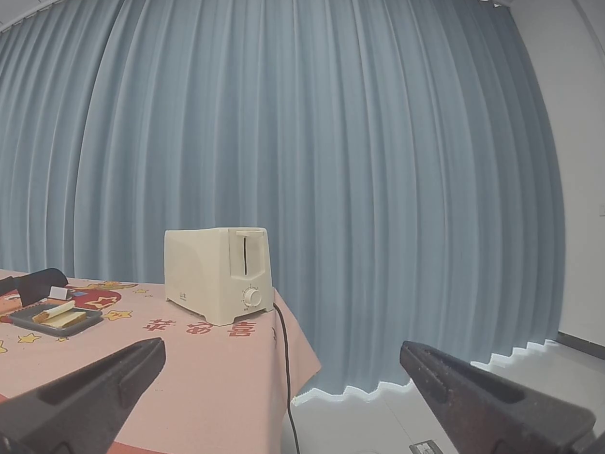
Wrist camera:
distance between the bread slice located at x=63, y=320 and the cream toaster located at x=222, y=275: 278 millimetres.
